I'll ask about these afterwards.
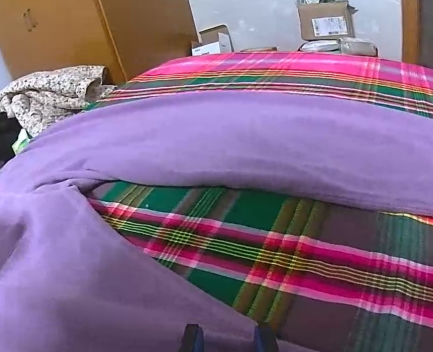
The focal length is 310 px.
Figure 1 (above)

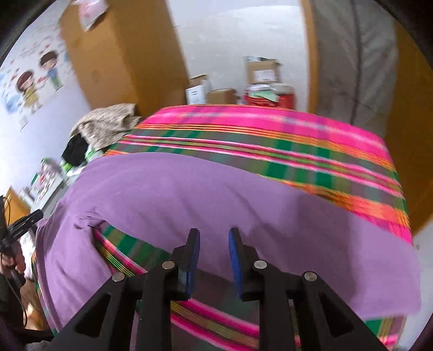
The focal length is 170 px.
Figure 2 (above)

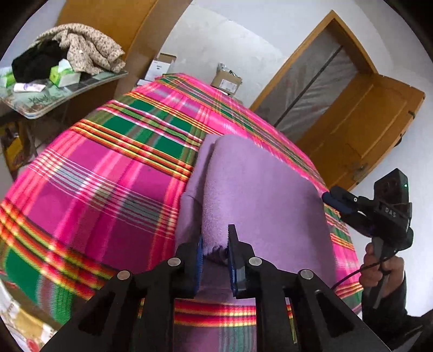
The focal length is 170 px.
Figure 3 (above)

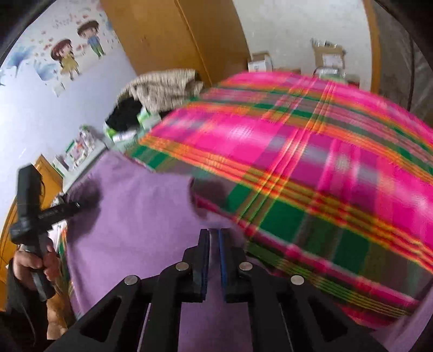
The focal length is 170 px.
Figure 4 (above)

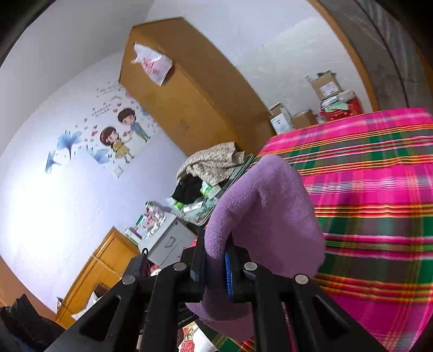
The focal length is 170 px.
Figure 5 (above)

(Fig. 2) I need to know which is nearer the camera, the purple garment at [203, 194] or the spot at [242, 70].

purple garment at [203, 194]

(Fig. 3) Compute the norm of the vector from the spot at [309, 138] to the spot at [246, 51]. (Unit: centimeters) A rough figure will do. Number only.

121

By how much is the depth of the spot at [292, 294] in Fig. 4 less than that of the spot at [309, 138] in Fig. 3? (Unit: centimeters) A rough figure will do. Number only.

163

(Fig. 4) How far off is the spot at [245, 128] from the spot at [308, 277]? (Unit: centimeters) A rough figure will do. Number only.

23

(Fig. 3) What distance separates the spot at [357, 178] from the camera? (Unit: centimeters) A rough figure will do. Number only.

92

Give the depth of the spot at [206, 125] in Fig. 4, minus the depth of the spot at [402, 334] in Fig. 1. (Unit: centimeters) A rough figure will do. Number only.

18

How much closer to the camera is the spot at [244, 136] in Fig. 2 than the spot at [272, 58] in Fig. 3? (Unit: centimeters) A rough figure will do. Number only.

70

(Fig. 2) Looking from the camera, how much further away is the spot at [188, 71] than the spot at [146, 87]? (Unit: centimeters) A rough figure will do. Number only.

28

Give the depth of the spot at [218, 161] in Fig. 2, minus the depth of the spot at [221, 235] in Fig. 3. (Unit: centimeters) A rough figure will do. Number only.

18

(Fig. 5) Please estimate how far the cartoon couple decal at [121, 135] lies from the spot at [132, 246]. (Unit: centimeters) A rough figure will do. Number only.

108

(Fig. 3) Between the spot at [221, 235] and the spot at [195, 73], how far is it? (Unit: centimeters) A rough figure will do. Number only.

145

